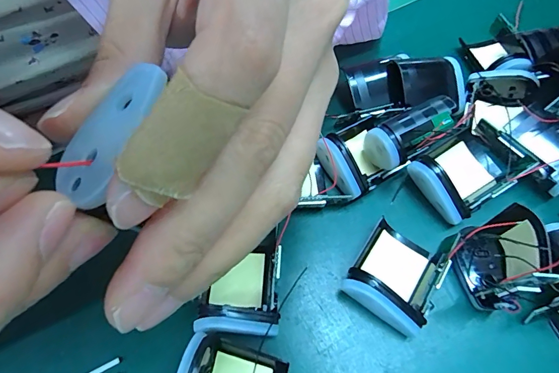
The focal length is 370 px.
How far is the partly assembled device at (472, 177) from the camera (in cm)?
19.4
